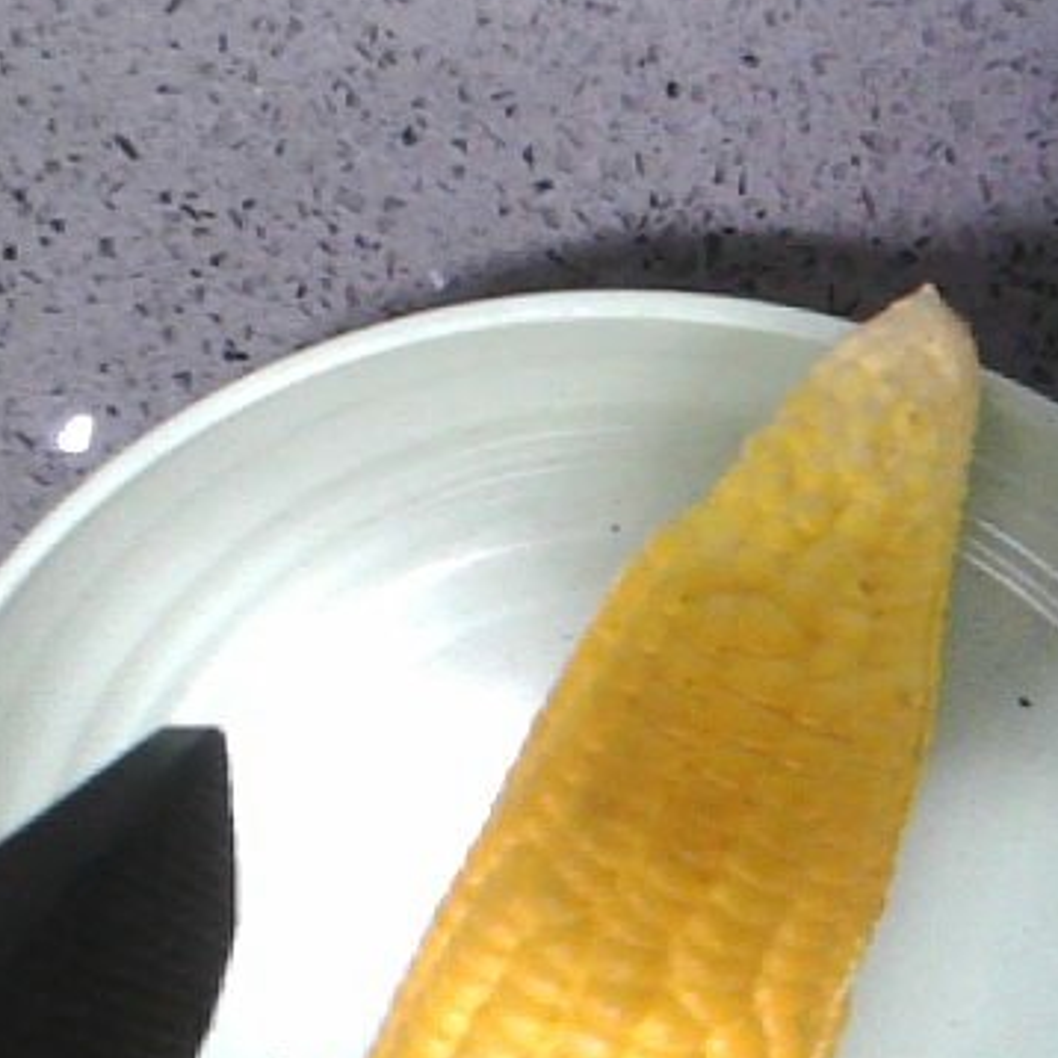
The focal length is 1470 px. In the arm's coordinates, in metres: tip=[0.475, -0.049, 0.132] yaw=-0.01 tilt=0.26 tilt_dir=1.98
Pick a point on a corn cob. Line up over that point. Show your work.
Corn cob: at (604, 1050)
Going straight down, the gripper lands at: (712, 761)
Error right in the image ≈ -0.010 m
Error up in the image ≈ -0.029 m
Image right, in the arm's axes = (cos(yaw), sin(yaw)) = (cos(-0.01), sin(-0.01)) = (1.000, -0.010)
Image up, in the arm's axes = (-sin(yaw), cos(yaw)) = (0.010, 1.000)
Move = error right × image right + error up × image up = -0.010 × (1.000, -0.010) + (-0.029) × (0.010, 1.000) = (-0.010, -0.029) m
New position = tip + move = (0.475, -0.049) + (-0.010, -0.029) = (0.465, -0.078) m
Length of the move = √((-0.010)² + (-0.029)²) = 0.031 m
Already lined up (within 0.02 m)? 0.031 ≥ 0.02, so no
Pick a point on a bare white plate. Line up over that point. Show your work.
Bare white plate: at (353, 562)
Going straight down, the gripper lands at: (712, 761)
Error right in the image ≈ -0.048 m
Error up in the image ≈ 0.010 m
Image right, in the arm's axes = (cos(yaw), sin(yaw)) = (cos(-0.01), sin(-0.01)) = (1.000, -0.010)
Image up, in the arm's axes = (-sin(yaw), cos(yaw)) = (0.010, 1.000)
Move = error right × image right + error up × image up = -0.048 × (1.000, -0.010) + 0.010 × (0.010, 1.000) = (-0.048, 0.010) m
New position = tip + move = (0.475, -0.049) + (-0.048, 0.010) = (0.427, -0.039) m
Length of the move = √((-0.048)² + 0.010²) = 0.049 m
Already lined up (within 0.02 m)? 0.049 ≥ 0.02, so no
